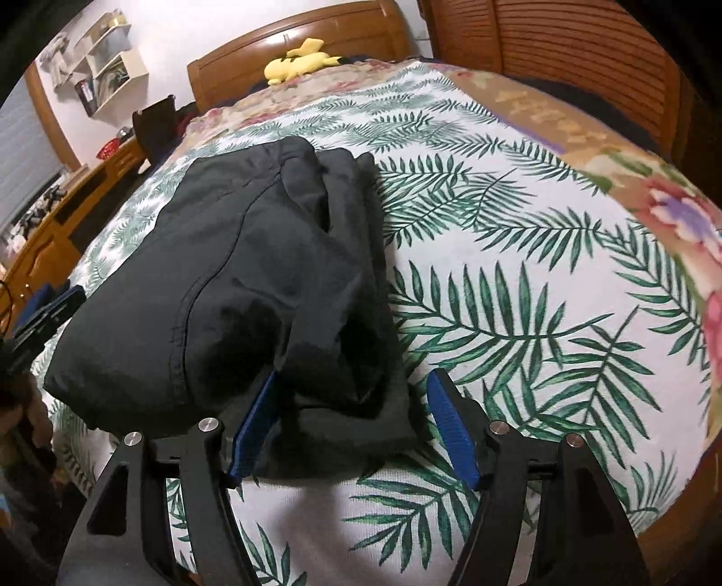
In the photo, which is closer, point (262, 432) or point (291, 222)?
point (262, 432)

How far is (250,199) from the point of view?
16.4 cm

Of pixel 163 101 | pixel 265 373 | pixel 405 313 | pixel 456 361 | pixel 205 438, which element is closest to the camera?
pixel 205 438

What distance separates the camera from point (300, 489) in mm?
102

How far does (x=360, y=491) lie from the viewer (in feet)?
0.319

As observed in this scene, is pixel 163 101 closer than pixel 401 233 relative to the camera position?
No

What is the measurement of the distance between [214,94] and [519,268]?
2.099 metres

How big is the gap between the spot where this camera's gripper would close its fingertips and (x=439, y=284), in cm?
8.1

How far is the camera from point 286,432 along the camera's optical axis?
0.103 metres

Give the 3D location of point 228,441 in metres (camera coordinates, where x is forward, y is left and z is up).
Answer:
(0.066, 0.036, -0.041)

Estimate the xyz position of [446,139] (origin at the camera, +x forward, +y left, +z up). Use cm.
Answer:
(32.1, -12.7, 21.9)

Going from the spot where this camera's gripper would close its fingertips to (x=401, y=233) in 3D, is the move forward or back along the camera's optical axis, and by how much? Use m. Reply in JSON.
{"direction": "forward", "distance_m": 0.090}

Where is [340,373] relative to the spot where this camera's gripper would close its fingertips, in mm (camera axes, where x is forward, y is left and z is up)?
(-28, 6, 8)

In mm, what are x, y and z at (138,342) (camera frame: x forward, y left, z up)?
(110, 111, -22)

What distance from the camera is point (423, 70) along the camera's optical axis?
571mm

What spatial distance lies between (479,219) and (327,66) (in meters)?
1.600

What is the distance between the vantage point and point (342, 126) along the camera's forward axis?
1.522 feet

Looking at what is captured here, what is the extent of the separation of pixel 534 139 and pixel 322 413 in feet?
1.259

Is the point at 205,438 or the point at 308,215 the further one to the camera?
the point at 308,215

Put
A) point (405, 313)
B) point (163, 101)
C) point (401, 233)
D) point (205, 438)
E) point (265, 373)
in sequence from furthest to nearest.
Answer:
point (163, 101)
point (401, 233)
point (405, 313)
point (265, 373)
point (205, 438)

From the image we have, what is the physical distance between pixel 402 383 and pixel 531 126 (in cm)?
40.2

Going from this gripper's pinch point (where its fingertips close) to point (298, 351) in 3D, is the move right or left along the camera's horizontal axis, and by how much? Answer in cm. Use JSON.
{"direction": "left", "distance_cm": 2.2}

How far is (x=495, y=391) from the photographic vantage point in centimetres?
11.4

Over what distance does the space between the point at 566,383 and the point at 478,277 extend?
8.8 centimetres

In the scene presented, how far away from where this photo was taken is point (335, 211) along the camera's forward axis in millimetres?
161

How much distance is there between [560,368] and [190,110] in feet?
7.175

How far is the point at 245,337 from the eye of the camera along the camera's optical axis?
11.0 cm
